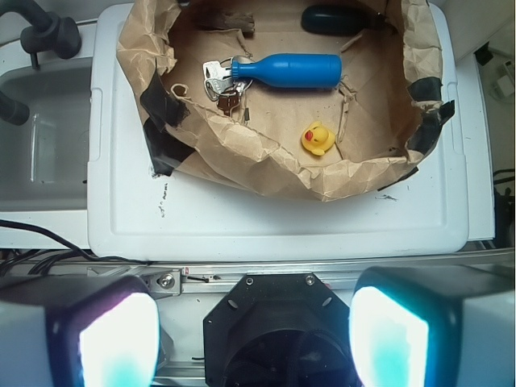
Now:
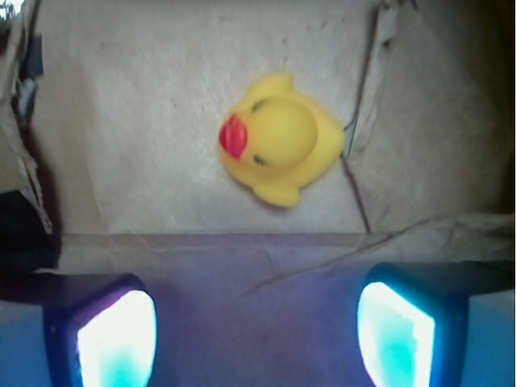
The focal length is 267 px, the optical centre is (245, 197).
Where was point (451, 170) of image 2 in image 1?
[370, 147]
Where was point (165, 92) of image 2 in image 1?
[284, 125]
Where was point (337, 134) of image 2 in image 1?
[333, 136]
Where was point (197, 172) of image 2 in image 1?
[293, 147]
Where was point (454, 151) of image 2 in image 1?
[370, 141]
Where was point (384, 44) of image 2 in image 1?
[345, 112]
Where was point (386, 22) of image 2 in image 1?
[345, 106]
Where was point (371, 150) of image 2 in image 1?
[344, 141]
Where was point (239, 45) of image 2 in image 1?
[304, 113]
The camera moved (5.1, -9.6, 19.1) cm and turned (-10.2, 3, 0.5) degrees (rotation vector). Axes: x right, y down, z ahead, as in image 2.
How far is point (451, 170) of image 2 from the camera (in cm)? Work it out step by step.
Same point in image 1: (370, 147)
Lens distortion: too large to triangulate
Depth by eye ≈ 8.3 cm
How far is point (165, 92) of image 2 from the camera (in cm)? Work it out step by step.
Same point in image 1: (284, 125)
Lens distortion: small
Without the rotation = (284, 125) rotated by (10.2, -3, -0.5) degrees = (271, 71)
Parallax in x = 271 − 165 = 106 px
Pixels from centre = 271 − 245 = 26 px
Depth = (focal length × move right − pixels from centre × move ahead) ÷ parallax = (267 × 5.1 − 26 × 19.1) ÷ 106 = (1361.7 − 496.6) ÷ 106 = 865.1 ÷ 106 = 8.2 cm
